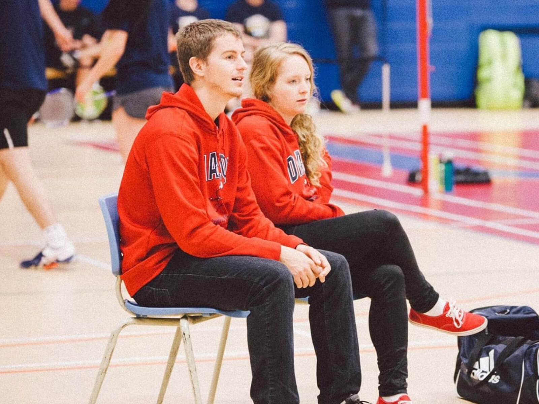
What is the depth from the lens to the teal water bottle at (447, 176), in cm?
1553.9
